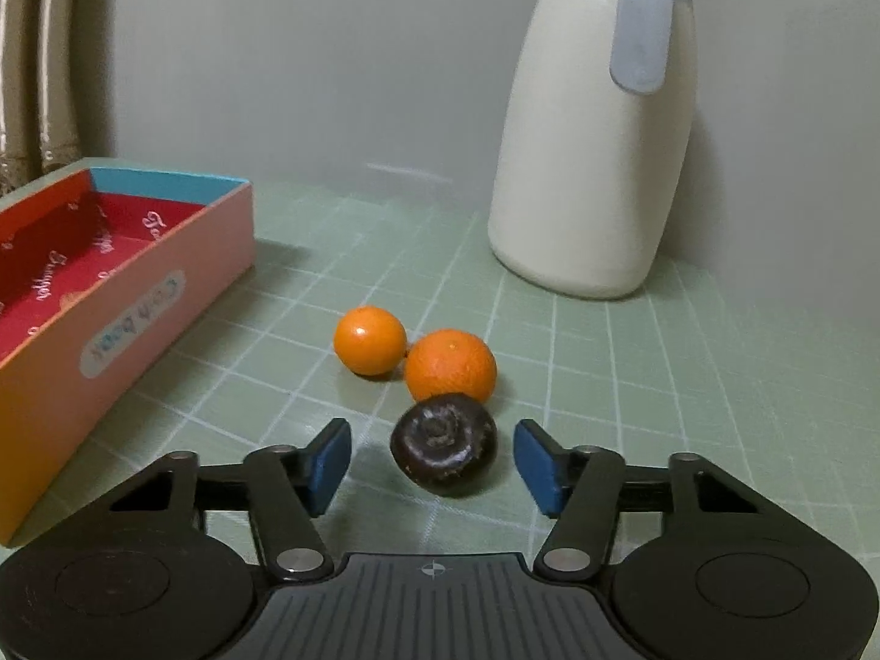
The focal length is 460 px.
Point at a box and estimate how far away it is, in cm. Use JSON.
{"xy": [61, 254], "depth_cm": 25.9}
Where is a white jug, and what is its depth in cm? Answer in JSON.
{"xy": [601, 103], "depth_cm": 22.6}
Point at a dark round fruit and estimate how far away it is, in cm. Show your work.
Position in the image: (446, 441)
Edge pixels: (414, 482), (477, 401)
Apparent size = √((477 - 414)² + (482 - 401)²) = 103 px
True size ≈ 3.7 cm
Depth = focal length · true size / apparent size = 460 · 3.7 / 103 = 16.5 cm
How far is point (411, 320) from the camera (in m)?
0.259
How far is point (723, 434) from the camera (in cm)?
20.1
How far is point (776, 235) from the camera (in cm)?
36.3
